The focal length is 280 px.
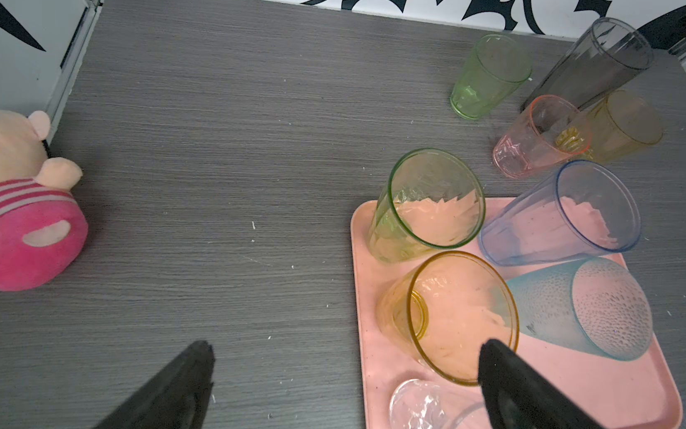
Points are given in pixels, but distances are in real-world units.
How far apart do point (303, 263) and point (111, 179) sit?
25.2 cm

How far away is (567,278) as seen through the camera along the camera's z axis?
9.94 inches

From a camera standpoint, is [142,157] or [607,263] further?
[142,157]

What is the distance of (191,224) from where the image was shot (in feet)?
1.082

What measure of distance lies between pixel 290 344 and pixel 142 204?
232 mm

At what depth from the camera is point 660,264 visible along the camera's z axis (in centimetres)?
41.5

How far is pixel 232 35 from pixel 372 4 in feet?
0.890

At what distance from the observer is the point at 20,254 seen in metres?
0.236

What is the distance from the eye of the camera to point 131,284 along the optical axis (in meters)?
0.301

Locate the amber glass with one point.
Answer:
[452, 315]

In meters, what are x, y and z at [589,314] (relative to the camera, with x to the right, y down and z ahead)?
(0.210, 0.079, 0.241)

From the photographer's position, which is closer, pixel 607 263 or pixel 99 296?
pixel 607 263

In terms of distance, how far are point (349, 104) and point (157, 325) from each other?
1.176ft

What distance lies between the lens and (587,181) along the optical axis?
0.272 metres

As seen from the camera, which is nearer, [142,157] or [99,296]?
[99,296]

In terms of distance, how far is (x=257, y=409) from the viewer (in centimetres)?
28.4

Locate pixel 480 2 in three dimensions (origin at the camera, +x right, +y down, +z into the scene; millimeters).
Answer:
(268, -387, 522)

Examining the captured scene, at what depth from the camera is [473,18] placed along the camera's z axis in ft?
1.794
